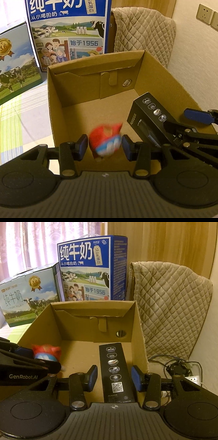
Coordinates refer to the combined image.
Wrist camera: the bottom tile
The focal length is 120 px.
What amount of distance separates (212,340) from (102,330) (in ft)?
1.782

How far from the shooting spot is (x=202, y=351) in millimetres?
539

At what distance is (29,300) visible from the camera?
0.391m

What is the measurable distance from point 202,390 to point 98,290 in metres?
0.364

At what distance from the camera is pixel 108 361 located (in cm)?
21.1

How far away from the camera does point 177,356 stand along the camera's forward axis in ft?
2.149

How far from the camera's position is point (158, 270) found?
1.334ft

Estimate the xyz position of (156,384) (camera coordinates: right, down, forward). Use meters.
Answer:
(0.032, 0.036, 0.076)

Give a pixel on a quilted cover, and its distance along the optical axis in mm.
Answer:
(170,302), 470 mm

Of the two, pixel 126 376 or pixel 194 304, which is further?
pixel 194 304

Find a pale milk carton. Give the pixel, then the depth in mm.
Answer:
(26, 299), 383 mm

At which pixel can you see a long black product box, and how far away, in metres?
(115,373), 0.192 metres

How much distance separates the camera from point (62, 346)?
0.347 metres

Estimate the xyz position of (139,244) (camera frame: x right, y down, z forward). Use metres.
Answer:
(0.112, -0.328, 0.381)

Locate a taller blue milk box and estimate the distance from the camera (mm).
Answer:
(88, 270), 345 mm

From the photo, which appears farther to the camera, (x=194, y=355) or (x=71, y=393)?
(x=194, y=355)

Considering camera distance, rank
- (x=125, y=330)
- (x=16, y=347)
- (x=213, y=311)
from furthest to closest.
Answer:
(x=213, y=311) → (x=125, y=330) → (x=16, y=347)

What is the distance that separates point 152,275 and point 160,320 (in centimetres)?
19.7

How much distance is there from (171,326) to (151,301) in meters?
0.171

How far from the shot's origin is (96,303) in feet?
0.910

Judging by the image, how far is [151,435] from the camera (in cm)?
3.4
